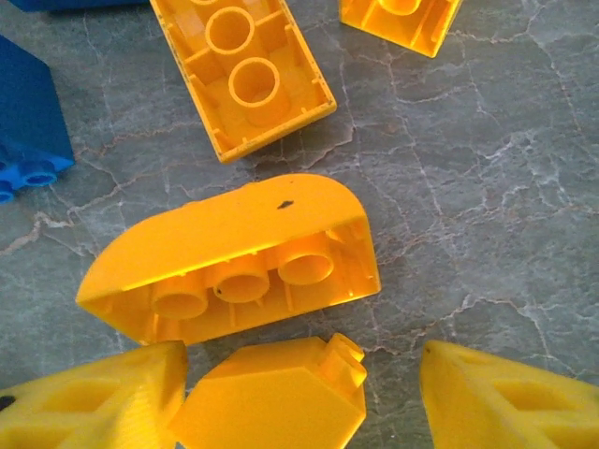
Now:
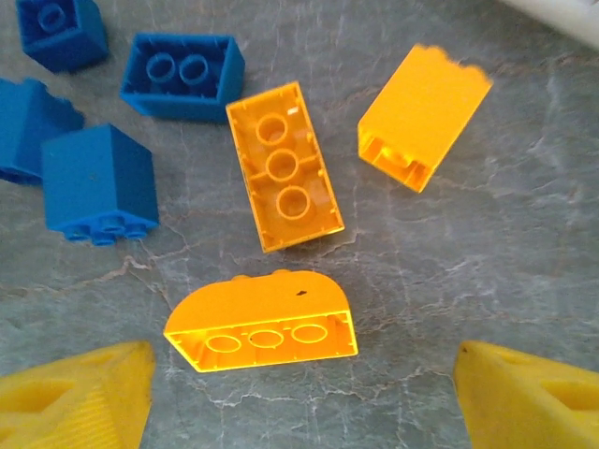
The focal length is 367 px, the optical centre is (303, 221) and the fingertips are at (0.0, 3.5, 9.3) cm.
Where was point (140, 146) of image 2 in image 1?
[28, 54]
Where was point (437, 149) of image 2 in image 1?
out of view
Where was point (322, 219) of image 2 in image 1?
[301, 99]
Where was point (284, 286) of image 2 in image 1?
[257, 200]
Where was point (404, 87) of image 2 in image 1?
out of view
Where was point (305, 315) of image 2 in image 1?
[296, 236]
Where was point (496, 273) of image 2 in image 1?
[556, 151]
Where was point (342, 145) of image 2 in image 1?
[314, 12]
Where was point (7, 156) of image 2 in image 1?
out of view
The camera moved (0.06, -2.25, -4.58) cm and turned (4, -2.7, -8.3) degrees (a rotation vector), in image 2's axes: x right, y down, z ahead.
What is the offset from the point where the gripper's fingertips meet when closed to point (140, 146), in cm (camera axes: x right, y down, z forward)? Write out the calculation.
Match in image 1: (28, 54)
Lens distortion: small
Without the rotation = (28, 54) rotated by (-4, 2.7, 8.3) degrees = (85, 55)
Disparity in y = 55 - 146 = -91 px
Pixels from centre = 55 - 221 = -166 px
Depth = (focal length * move down - pixels from centre * move ahead) / disparity = (367 * (-2.25) - (-166) * (-4.58)) / (-91) = (-825.75 - 760.28) / (-91) = -1586.03 / (-91) = 17.4 cm
Right of the camera = (x - centre x) * depth / focal length = (140 - 303) * 17.4 / 367 = -7.7 cm
Down from the camera = (y - centre y) * depth / focal length = (146 - 221) * 17.4 / 367 = -3.6 cm
From the fingertips = (right, down, depth) - fingertips = (-7.7, -3.6, 17.4) - (0.0, 3.5, 9.3) = (-7.7, -7.1, 8.1) cm
Between the fingers? no
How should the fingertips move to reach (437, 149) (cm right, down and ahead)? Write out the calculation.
Match in image 1: out of view, so can't triangulate
Depth by eye ≈ 12.6 cm
Right of the camera = (x - centre x) * depth / focal length = (437 - 303) * 12.6 / 367 = 4.6 cm
Down from the camera = (y - centre y) * depth / focal length = (149 - 221) * 12.6 / 367 = -2.5 cm
From the fingertips = (right, down, depth) - fingertips = (4.6, -2.5, 12.6) - (0.0, 3.5, 9.3) = (4.6, -6.0, 3.3) cm
Between the fingers? no
